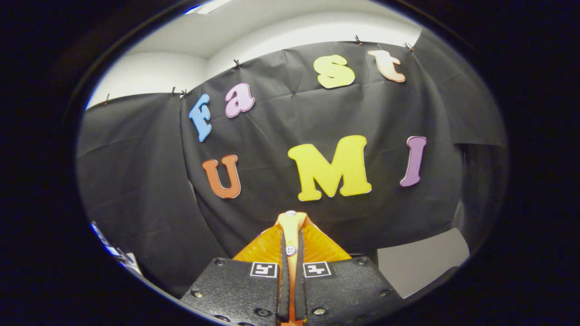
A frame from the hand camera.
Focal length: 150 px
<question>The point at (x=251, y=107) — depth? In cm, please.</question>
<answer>Roughly 71.2 cm.</answer>
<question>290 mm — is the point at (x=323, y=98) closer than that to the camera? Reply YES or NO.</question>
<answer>NO.</answer>
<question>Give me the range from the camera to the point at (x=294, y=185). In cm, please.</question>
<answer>Roughly 70.1 cm.</answer>
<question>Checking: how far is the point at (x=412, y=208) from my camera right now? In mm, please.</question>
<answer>Roughly 534 mm.</answer>
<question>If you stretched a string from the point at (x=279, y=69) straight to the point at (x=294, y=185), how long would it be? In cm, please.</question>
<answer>Roughly 71.1 cm.</answer>
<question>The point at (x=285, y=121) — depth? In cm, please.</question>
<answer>Roughly 66.5 cm.</answer>
